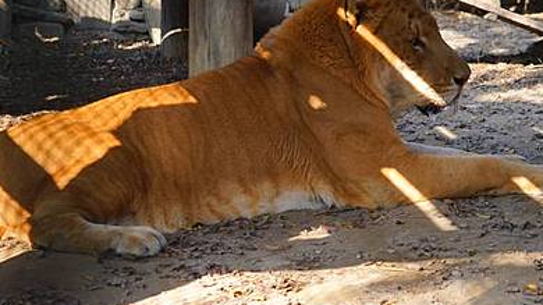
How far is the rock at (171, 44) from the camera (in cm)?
1127.3
